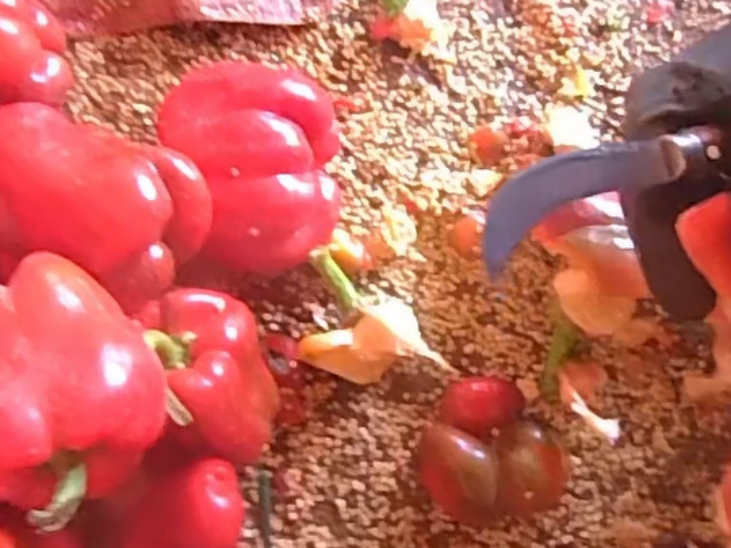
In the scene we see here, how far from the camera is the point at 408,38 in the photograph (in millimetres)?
517

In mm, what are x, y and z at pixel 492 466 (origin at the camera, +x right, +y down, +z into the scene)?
(72, 109, 460)

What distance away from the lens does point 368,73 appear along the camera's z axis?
527 mm

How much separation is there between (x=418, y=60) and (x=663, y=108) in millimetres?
258

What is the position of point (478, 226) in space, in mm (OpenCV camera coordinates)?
(70, -31, 489)

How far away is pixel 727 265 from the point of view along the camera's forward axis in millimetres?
271

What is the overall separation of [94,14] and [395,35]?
0.696 feet

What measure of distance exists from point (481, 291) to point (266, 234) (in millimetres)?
144

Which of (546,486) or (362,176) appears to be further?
(362,176)

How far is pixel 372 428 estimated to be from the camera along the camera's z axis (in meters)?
0.482

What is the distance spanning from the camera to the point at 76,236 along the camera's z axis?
1.253 feet

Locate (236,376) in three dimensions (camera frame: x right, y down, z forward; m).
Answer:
(-0.068, 0.053, 0.412)

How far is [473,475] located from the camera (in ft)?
1.507

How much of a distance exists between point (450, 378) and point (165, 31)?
30.3 centimetres

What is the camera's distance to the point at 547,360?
484 mm

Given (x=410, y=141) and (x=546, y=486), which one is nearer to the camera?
(x=546, y=486)

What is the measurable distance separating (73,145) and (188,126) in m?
0.070

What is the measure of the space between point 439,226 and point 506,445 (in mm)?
140

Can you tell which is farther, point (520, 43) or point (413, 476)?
point (520, 43)

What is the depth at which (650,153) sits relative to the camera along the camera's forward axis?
284mm

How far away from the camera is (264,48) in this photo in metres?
0.531
